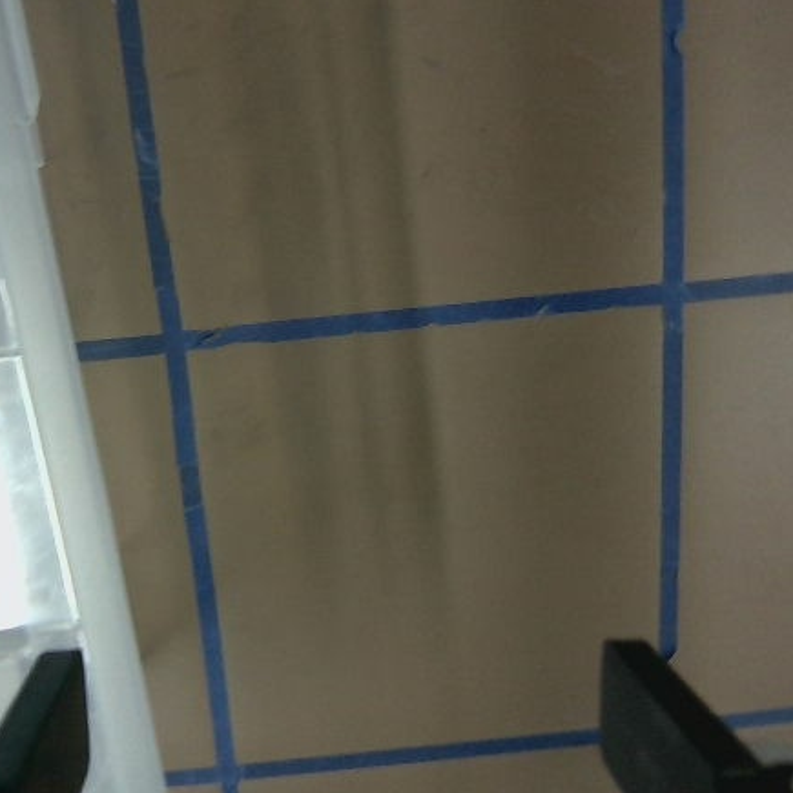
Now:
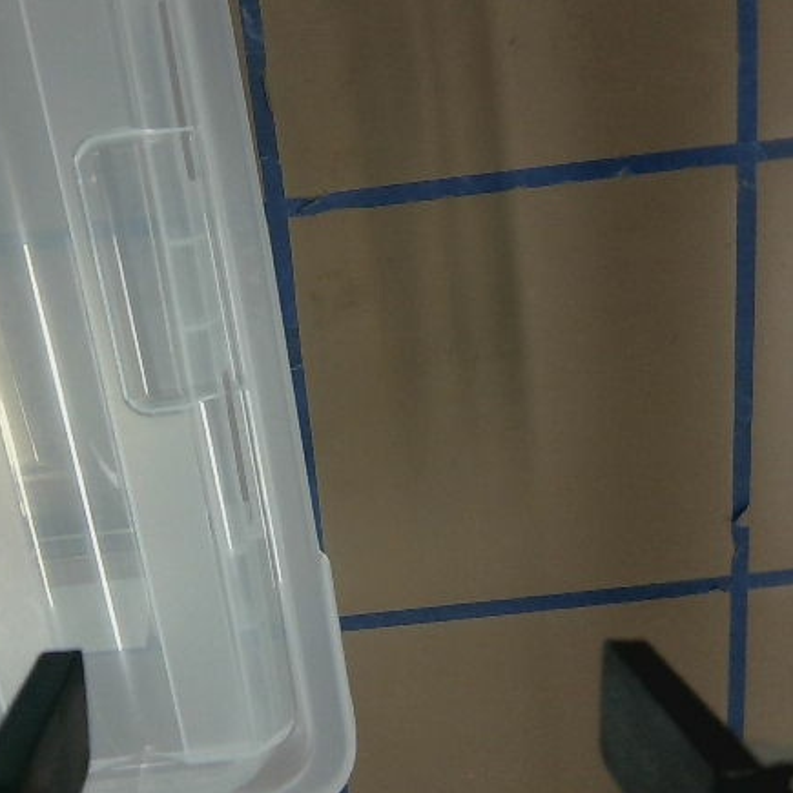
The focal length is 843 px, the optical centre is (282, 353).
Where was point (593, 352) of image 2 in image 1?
[512, 495]
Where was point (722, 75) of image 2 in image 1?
[648, 213]
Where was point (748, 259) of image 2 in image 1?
[674, 402]
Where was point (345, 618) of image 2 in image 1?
[250, 766]
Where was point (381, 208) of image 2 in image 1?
[287, 343]
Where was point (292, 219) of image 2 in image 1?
[191, 352]
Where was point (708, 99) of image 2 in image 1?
[633, 237]
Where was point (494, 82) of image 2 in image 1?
[407, 215]
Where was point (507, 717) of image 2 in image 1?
out of view
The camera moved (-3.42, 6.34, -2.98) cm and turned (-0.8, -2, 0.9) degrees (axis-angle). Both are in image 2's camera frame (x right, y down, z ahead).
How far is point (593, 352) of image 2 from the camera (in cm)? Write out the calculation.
Match in image 1: (512, 495)
Lens distortion: small
Corrected for the turn = (512, 495) rotated by (0.8, 2, -0.9) degrees = (546, 480)
Shift in y = 480 - 352 = 128 px
Pixels from centre = 480 - 353 = 127 px
Depth = (focal length * move down - pixels from centre * move ahead) / shift = (843 * 6.34 - 127 * (-2.98)) / 128 = (5344.62 - (-378.46)) / 128 = 5723.08 / 128 = 44.7 cm
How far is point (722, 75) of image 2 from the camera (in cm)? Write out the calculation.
Match in image 1: (648, 213)
Lens distortion: small
Corrected for the turn = (648, 213) rotated by (0.8, 2, -0.9) degrees = (682, 192)
Shift in y = 192 - 75 = 117 px
Pixels from centre = 192 - 353 = -161 px
Depth = (focal length * move down - pixels from centre * move ahead) / shift = (843 * 6.34 - (-161) * (-2.98)) / 117 = (5344.62 - 479.78) / 117 = 4864.84 / 117 = 41.6 cm
